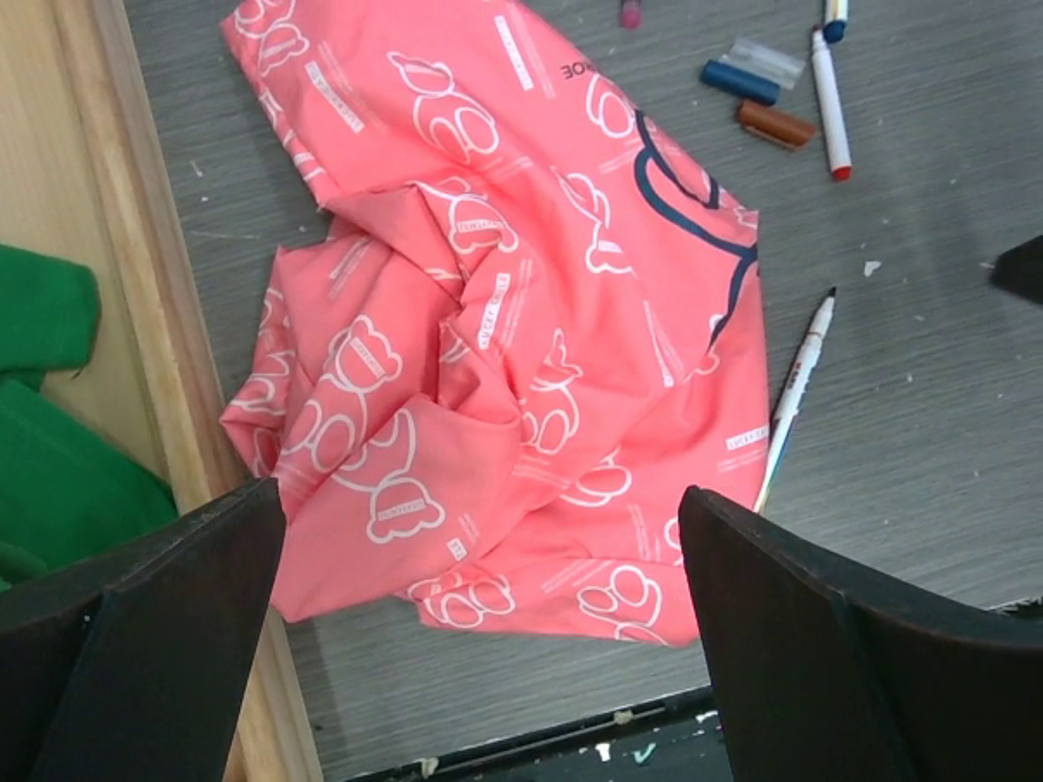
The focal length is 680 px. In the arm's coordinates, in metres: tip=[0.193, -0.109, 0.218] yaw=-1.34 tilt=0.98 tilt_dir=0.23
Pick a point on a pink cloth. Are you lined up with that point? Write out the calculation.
Pink cloth: at (514, 355)
Going straight down, the gripper lands at: (478, 491)
Offset right in the image ≈ 0.013 m
Offset up in the image ≈ 0.056 m
Image right, in the arm's axes = (cos(yaw), sin(yaw)) = (cos(-1.34), sin(-1.34)) = (0.229, -0.973)
Image up, in the arm's axes = (-sin(yaw), cos(yaw)) = (0.973, 0.229)
Move = offset right * image right + offset up * image up = 0.013 * (0.229, -0.973) + 0.056 * (0.973, 0.229) = (0.057, 0.000) m
Target = tip + move = (0.193, -0.109) + (0.057, 0.000) = (0.250, -0.109) m
Length of the move = sqrt(0.057^2 + 0.000^2) = 0.057 m
Lined up (within 0.02 m)? 0.057 >= 0.02, so no
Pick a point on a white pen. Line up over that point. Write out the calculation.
White pen: at (822, 56)
Going straight down, the gripper lands at: (478, 491)
Offset right in the image ≈ 0.183 m
Offset up in the image ≈ 0.237 m
Image right, in the arm's axes = (cos(yaw), sin(yaw)) = (cos(-1.34), sin(-1.34)) = (0.229, -0.973)
Image up, in the arm's axes = (-sin(yaw), cos(yaw)) = (0.973, 0.229)
Move = offset right * image right + offset up * image up = 0.183 * (0.229, -0.973) + 0.237 * (0.973, 0.229) = (0.273, -0.124) m
Target = tip + move = (0.193, -0.109) + (0.273, -0.124) = (0.466, -0.233) m
Length of the move = sqrt(0.273^2 + (-0.124)^2) = 0.300 m
Already lined up (within 0.02 m)? 0.300 >= 0.02, so no
